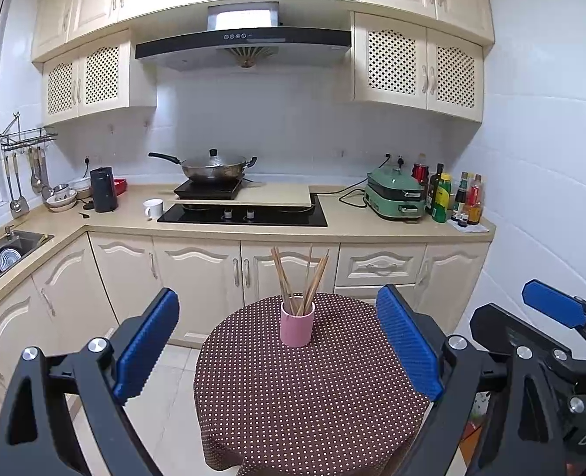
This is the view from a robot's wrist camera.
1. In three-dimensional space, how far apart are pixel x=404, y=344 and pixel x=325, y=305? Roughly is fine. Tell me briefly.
About 727 mm apart.
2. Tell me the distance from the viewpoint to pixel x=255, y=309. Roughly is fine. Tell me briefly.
Maybe 763 mm.
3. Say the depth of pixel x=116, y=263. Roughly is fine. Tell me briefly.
1104 mm from the camera.
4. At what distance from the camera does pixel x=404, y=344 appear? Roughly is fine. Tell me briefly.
Maybe 85 mm.
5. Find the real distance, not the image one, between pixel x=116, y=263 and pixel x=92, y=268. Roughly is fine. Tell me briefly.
Straight line: 151 mm.
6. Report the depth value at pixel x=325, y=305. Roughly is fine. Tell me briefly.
Looks like 791 mm.
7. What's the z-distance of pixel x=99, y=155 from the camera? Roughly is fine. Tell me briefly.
About 1399 mm from the camera.
